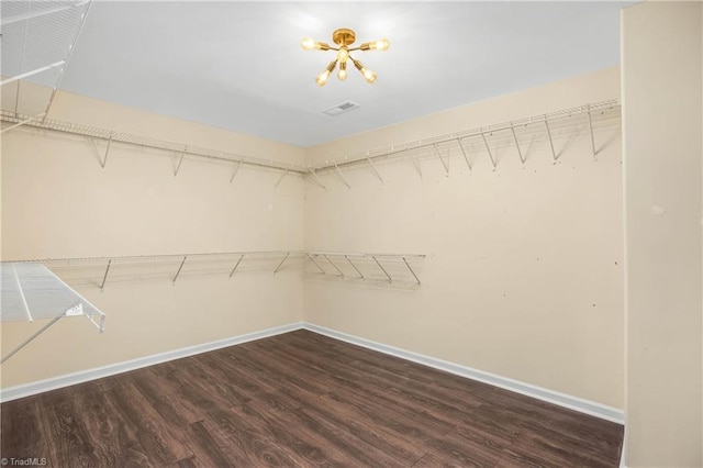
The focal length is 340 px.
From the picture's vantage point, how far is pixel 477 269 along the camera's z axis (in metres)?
2.99

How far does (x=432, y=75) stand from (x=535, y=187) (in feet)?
3.90

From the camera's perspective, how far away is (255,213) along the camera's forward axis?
4.12m

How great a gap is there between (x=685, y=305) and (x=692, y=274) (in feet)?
0.49

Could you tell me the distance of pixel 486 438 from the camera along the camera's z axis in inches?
82.8

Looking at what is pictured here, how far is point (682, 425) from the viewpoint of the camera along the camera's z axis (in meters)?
1.57

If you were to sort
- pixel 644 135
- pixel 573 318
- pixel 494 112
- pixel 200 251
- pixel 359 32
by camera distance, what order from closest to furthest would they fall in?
pixel 644 135
pixel 359 32
pixel 573 318
pixel 494 112
pixel 200 251

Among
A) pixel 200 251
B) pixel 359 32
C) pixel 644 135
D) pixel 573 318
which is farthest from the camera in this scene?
pixel 200 251

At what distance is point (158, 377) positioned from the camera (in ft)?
9.75

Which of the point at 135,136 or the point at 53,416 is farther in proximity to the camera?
the point at 135,136

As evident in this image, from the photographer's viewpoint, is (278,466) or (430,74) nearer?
(278,466)

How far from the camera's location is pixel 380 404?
2.52m

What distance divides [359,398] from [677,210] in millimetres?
2264

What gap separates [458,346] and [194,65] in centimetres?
312

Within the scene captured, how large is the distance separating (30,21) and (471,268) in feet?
10.4

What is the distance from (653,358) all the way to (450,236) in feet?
5.64

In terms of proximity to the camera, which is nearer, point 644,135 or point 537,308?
point 644,135

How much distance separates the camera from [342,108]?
3199 millimetres

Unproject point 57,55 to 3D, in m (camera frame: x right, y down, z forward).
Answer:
(-1.60, -0.97, 1.85)

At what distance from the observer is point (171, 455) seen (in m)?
1.94

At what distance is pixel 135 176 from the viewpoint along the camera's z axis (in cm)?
321

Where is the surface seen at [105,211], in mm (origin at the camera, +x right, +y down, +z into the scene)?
(-2191, -201, 3027)

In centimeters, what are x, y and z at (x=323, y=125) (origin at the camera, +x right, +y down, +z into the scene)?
(-31, -119, 372)
